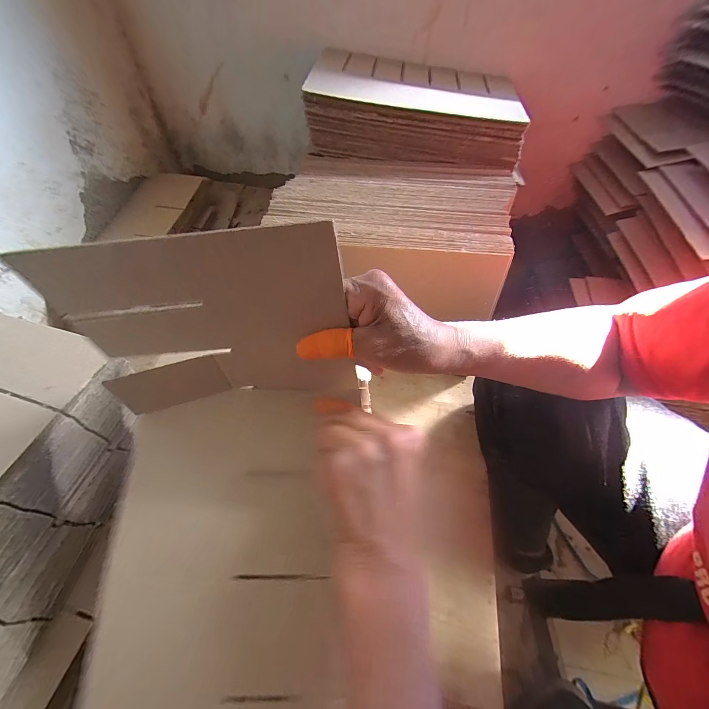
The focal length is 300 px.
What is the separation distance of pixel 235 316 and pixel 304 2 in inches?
25.51

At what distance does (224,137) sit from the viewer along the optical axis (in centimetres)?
71.1

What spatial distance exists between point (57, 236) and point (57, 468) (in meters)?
0.47

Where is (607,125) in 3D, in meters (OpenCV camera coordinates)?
(0.511, -0.463, 0.609)

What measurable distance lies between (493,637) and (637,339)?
0.34 m

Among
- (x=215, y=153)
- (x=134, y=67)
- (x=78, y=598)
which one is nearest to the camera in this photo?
(x=78, y=598)

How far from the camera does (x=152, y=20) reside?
1.774 ft

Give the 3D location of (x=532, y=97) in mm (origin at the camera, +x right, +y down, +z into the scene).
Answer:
(346, -500, 586)

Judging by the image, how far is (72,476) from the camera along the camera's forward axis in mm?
299

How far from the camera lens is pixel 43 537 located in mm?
283

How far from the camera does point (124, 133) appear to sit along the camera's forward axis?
1.966 feet

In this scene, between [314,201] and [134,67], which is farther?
[134,67]

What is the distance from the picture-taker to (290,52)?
545 mm

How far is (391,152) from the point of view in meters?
0.50

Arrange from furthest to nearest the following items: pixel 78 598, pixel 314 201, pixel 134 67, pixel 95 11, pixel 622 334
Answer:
pixel 134 67, pixel 95 11, pixel 314 201, pixel 78 598, pixel 622 334

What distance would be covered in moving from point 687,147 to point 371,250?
0.49 metres

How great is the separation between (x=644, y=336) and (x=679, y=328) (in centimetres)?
2.1

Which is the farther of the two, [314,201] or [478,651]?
[314,201]

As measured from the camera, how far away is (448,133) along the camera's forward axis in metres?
0.46

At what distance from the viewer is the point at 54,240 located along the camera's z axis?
0.52 meters

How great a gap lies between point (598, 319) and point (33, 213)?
31.30 inches

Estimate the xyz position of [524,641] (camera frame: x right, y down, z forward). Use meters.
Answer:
(0.337, 0.569, 0.597)

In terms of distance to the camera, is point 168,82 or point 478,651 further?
point 168,82
